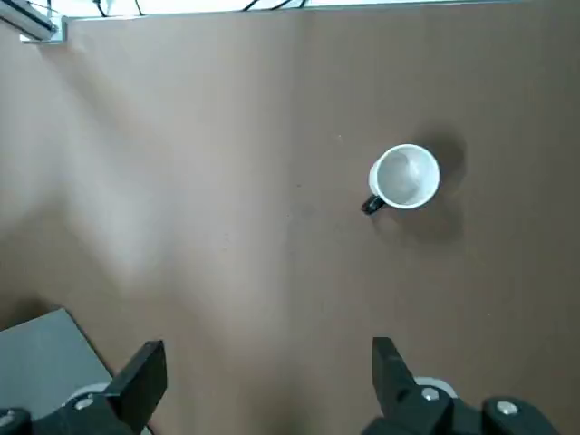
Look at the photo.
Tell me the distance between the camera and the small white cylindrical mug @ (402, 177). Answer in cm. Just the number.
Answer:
59.6
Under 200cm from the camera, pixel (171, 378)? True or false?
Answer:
true
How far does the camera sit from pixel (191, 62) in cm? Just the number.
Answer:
61.3
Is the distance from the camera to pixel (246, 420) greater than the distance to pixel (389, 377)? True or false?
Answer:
true
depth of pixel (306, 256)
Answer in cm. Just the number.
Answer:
62.1
